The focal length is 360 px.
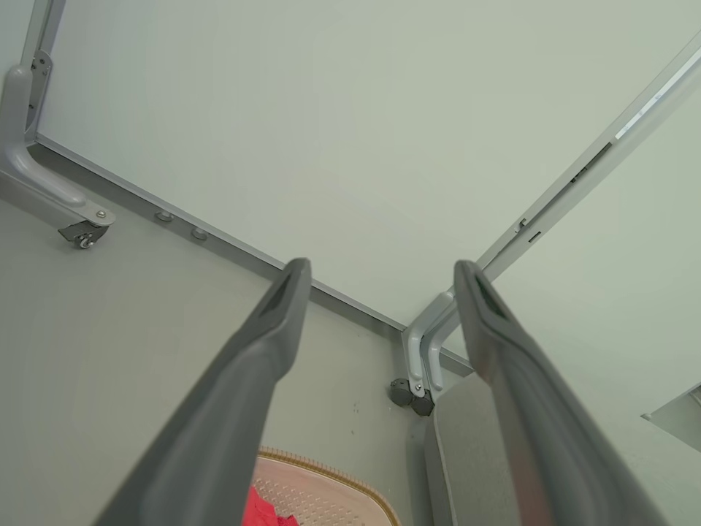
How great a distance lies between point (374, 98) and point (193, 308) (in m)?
0.537

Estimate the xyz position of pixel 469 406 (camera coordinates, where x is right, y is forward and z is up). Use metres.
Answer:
(0.223, 0.658, -0.267)

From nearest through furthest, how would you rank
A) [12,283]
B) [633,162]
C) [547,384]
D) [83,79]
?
[547,384] → [12,283] → [83,79] → [633,162]

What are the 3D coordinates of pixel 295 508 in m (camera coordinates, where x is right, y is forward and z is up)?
(-0.075, 0.502, -0.341)

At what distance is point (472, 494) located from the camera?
0.560 m

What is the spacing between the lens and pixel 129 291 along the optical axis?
672mm

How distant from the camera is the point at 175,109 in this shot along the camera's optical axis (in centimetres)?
67.0

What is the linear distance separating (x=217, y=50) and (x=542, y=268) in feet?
2.769

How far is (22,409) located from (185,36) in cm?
60.8

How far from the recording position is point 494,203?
774mm

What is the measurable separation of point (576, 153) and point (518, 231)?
7.98 inches

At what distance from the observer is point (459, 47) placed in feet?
1.983

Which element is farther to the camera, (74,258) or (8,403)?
(74,258)

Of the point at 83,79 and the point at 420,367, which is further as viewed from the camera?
the point at 420,367

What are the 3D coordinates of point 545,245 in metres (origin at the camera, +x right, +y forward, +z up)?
(0.469, 0.828, 0.041)

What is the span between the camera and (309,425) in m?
0.684

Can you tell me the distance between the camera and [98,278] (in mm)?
655

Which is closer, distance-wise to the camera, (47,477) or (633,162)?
(47,477)

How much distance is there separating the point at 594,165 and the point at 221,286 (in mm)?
855

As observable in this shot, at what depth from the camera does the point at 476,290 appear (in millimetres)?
90

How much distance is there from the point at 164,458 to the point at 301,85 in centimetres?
69.0

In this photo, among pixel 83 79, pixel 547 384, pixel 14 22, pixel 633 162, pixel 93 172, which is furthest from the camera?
pixel 93 172

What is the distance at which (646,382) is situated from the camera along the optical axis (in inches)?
43.34
